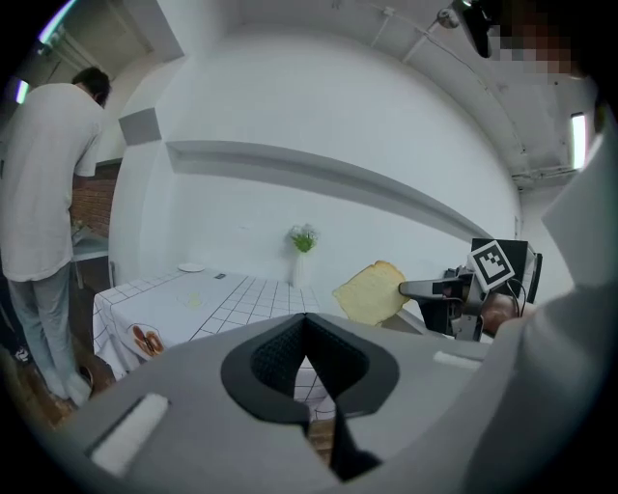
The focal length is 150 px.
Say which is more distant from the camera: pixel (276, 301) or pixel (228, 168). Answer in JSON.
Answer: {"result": "pixel (228, 168)"}
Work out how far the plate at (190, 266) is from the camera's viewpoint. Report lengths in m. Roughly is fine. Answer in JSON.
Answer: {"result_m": 0.71}
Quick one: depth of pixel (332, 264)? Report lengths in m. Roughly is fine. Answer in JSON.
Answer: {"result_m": 0.91}
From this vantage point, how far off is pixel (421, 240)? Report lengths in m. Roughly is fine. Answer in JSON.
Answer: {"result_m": 1.00}
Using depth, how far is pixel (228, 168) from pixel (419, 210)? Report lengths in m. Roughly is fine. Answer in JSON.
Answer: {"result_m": 1.42}
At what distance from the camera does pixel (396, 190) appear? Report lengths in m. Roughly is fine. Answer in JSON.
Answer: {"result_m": 0.90}
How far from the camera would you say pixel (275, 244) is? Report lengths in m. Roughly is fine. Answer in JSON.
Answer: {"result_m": 0.86}
